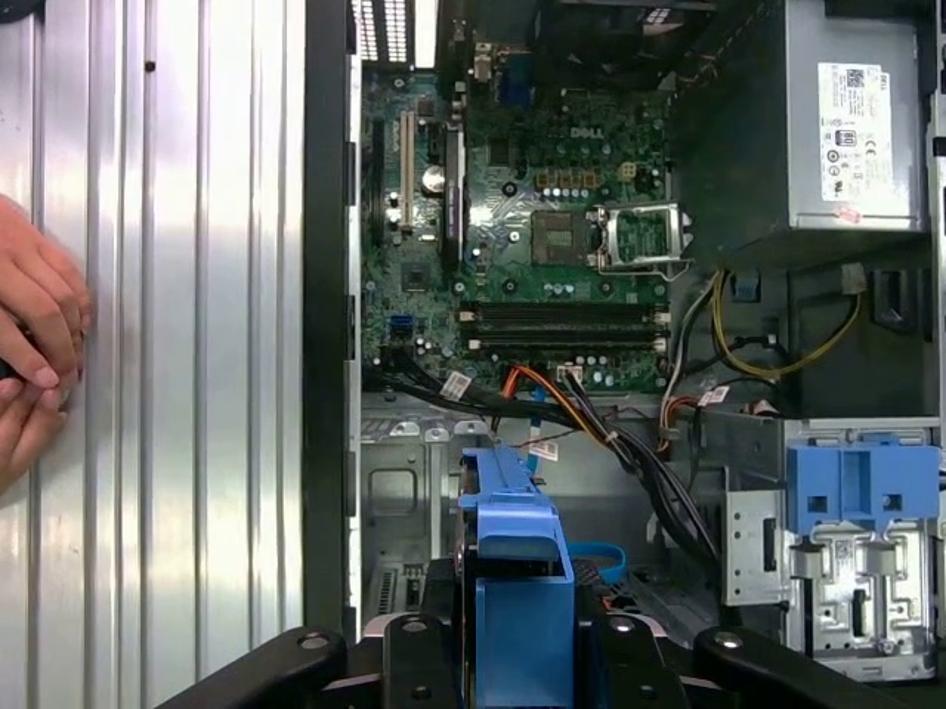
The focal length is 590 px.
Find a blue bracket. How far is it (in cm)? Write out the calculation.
Location: (523, 612)
Edge pixels: (475, 582), (572, 574)
Span in the image = sqrt((572 - 475)^2 + (582 - 574)^2) = 97 px
True span: about 2.1 cm
Depth = focal length * true span / span in the image = 590 * 2.1 / 97 = 12.8 cm
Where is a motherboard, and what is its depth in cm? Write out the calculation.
Location: (518, 213)
Edge pixels: (512, 362), (521, 80)
Span in the image = sqrt((521 - 512)^2 + (362 - 80)^2) = 282 px
True span: about 21.2 cm
Depth = focal length * true span / span in the image = 590 * 21.2 / 282 = 44.4 cm
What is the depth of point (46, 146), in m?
0.44
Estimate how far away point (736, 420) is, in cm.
35.7
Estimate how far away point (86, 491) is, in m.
0.44
